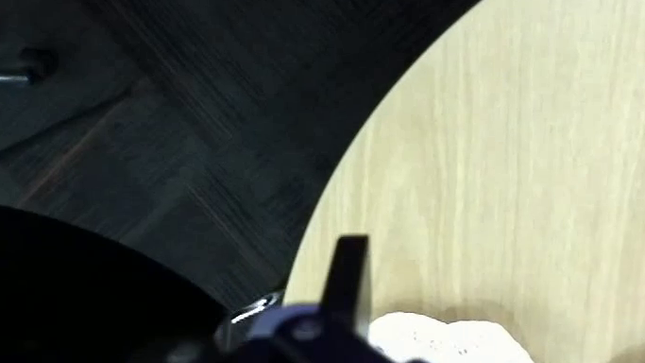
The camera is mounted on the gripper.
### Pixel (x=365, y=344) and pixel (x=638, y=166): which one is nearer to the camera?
Of pixel (x=365, y=344) and pixel (x=638, y=166), the lower depth value goes to pixel (x=365, y=344).

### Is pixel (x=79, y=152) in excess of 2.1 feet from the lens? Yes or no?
yes

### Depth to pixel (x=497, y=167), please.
The distance between the camera and pixel (x=497, y=167) comes out to 1.7 feet.

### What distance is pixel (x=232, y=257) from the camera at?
The camera sees pixel (x=232, y=257) at a depth of 4.7 feet.

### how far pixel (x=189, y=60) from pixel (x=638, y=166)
Pixel (x=189, y=60) and pixel (x=638, y=166) are 3.4 feet apart.

